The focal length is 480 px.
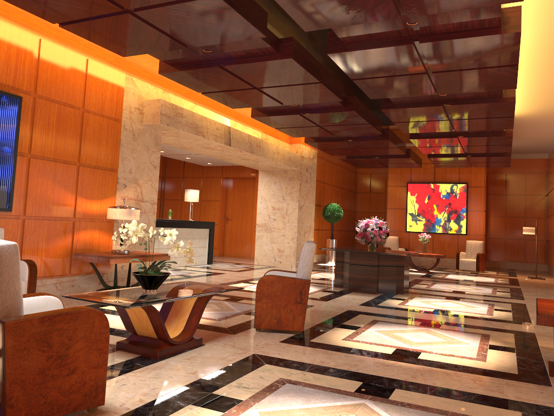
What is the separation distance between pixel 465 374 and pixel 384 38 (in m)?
3.73

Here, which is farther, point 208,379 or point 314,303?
point 314,303

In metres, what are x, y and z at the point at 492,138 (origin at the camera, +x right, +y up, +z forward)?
(4.76, 1.11, 10.60)

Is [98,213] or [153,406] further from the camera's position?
[98,213]

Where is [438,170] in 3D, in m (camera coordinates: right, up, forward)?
(5.56, 0.63, 16.51)

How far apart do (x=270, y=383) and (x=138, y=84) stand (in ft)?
20.1

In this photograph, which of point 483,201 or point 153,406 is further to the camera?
point 483,201

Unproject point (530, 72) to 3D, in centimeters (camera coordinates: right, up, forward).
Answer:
(471, 215, 890)

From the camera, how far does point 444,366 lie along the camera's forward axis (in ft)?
13.3

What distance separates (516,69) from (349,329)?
12.9ft

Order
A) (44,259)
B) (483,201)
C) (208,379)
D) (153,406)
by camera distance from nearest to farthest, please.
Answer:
(153,406) → (208,379) → (44,259) → (483,201)

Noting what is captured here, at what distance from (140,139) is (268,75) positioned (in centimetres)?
265

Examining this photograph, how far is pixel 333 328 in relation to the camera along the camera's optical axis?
5.40 meters

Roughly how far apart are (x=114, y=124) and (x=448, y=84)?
5.11m

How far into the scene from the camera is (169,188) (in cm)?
1715

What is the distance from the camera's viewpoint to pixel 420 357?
4309mm

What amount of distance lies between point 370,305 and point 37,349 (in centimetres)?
545

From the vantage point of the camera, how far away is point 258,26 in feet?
17.6

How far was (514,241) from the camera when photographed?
56.7 feet

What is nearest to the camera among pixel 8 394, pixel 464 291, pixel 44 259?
pixel 8 394

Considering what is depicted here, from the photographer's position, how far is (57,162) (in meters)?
6.60

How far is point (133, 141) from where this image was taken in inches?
316

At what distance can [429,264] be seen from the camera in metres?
16.4
